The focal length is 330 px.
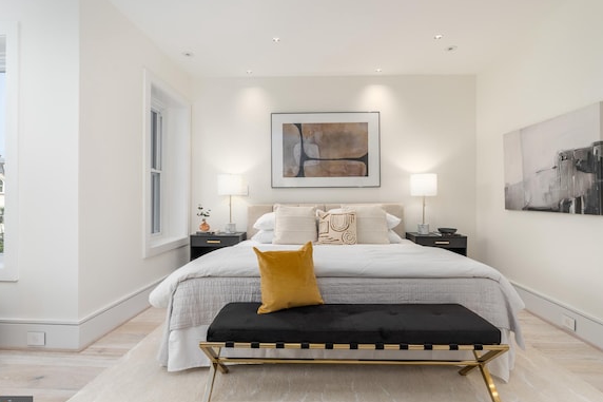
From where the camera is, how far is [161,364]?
84.4 inches

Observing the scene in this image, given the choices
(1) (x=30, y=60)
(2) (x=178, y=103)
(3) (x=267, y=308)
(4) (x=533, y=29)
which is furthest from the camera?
(2) (x=178, y=103)

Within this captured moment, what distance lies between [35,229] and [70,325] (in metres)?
0.75

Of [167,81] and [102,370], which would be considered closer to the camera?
[102,370]

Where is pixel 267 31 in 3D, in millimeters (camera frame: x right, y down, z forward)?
(-336, -1661, 3164)

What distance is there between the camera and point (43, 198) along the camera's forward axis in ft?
7.81

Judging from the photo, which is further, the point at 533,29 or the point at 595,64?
the point at 533,29

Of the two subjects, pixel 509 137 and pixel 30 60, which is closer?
pixel 30 60

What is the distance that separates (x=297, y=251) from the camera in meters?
2.12

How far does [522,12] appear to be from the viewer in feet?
9.42

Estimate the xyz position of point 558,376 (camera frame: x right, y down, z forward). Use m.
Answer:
(1.62, 1.10, 2.10)

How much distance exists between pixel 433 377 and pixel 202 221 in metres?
3.16

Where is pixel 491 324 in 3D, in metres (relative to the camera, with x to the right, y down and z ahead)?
(1.08, 0.70, 1.88)

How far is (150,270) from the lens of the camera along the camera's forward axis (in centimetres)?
345

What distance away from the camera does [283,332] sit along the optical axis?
5.67ft

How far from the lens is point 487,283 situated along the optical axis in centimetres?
211

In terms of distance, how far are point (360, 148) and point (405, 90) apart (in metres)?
0.98

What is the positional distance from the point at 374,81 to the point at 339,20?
1499 mm

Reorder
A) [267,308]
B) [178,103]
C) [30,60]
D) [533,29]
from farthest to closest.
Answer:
[178,103] > [533,29] > [30,60] > [267,308]

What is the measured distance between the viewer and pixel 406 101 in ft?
14.3

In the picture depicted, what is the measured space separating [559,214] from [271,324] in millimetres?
2740

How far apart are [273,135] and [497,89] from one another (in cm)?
277

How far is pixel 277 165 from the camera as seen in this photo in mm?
4379
